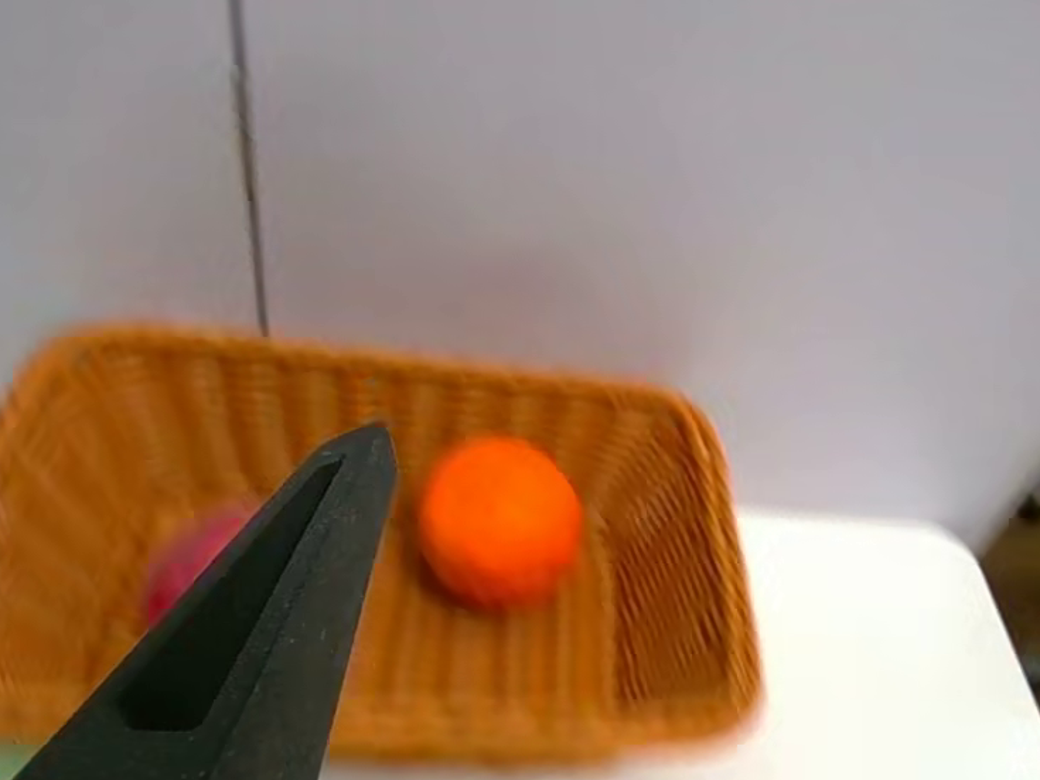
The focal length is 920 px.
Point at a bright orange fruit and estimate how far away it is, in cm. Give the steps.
Pixel: (498, 500)
Edges: (500, 438), (500, 608)
Span in the image = 608 - 438 = 170 px
True span ~ 7.3 cm
Depth = focal length * true span / span in the image = 920 * 7.3 / 170 = 39.5 cm
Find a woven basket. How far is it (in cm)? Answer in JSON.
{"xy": [159, 422], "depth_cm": 41.8}
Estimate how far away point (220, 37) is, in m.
0.318
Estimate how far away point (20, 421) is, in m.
0.353
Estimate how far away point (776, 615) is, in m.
0.487
